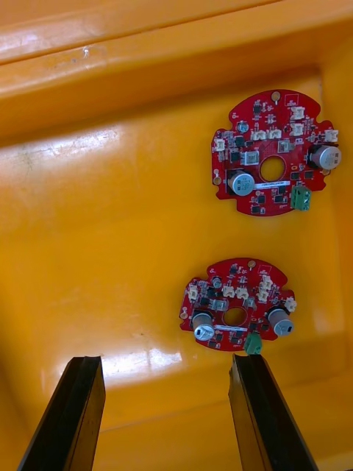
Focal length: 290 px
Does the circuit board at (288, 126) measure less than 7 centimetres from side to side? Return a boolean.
false
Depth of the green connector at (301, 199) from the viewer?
The green connector at (301, 199) sits about 21.1 centimetres away.
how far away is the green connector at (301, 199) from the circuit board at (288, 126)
I get 5.2 centimetres.
